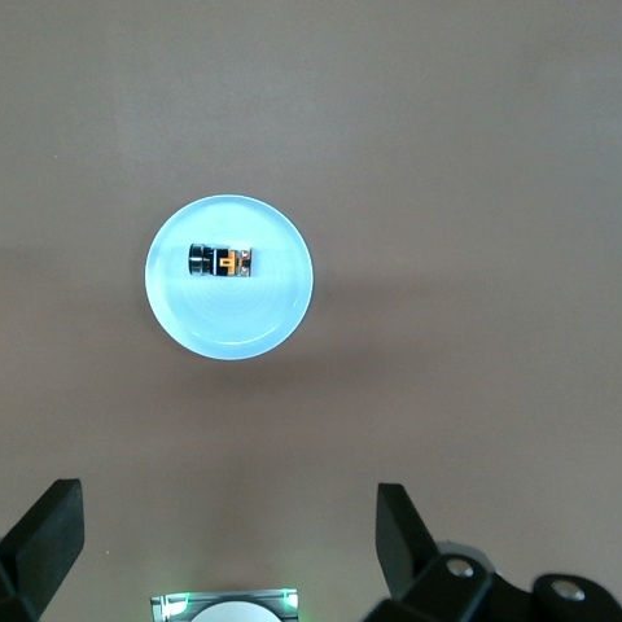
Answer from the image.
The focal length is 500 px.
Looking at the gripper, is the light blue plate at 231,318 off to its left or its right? Hmm, left.
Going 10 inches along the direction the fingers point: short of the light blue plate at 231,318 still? yes
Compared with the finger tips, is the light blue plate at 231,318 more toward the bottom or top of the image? The light blue plate at 231,318 is closer to the top edge than the finger tips.
